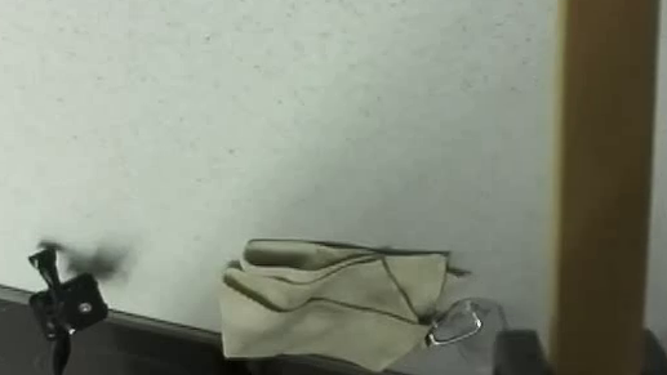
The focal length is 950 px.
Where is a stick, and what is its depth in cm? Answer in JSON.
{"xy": [609, 102], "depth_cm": 13.0}
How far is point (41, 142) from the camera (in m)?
0.507
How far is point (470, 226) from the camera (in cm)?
56.7
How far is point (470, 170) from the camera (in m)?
0.508
